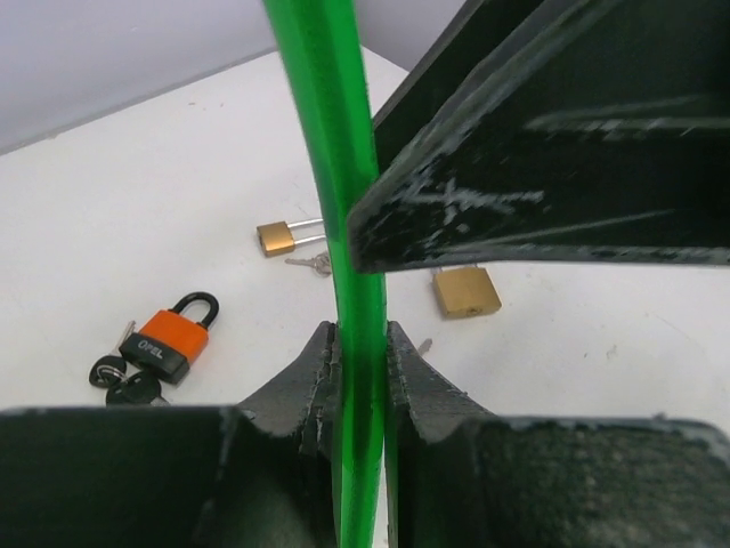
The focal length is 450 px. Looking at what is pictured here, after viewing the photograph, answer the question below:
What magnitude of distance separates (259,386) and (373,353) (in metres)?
0.231

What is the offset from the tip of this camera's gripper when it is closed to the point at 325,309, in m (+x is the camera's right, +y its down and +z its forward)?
(-0.032, 0.007, 0.213)

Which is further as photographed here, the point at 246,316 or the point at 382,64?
the point at 382,64

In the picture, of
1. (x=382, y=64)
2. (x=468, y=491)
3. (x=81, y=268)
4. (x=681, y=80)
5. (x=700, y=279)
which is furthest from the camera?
(x=382, y=64)

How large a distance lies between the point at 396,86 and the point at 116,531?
60.8cm

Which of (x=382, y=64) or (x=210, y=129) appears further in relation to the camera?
(x=382, y=64)

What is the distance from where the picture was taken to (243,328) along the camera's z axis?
34.5cm

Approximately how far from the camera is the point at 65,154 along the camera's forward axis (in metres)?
0.439

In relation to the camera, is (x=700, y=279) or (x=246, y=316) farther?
(x=700, y=279)

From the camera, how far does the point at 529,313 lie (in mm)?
380

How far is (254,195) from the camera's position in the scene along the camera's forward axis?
0.431m

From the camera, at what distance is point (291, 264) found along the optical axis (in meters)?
0.386

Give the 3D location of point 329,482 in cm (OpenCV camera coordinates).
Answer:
(-0.7, 3.7, 8.0)

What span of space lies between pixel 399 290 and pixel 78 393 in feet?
0.814

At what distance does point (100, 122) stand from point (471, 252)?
0.519m

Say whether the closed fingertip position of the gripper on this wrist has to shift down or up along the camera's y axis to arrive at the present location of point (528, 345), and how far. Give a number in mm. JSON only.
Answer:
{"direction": "down", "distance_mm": 36}

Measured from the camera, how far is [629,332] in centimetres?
37.8

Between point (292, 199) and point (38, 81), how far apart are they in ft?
0.933

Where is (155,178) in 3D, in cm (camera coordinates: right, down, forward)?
(-20.4, -9.7, 43.2)

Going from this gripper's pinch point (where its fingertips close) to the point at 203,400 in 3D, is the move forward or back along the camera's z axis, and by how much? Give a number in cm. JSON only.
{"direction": "forward", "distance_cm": 15.9}

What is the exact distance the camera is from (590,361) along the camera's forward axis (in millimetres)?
358

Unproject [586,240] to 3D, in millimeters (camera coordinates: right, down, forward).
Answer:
(41, -7, 83)

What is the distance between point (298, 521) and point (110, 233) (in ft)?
1.295

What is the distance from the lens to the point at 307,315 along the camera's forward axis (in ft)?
1.172

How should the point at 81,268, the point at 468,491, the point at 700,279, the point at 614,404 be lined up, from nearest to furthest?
the point at 468,491 → the point at 614,404 → the point at 81,268 → the point at 700,279

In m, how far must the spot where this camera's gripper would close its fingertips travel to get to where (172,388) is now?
0.219

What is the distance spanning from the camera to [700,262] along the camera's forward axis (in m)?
0.082
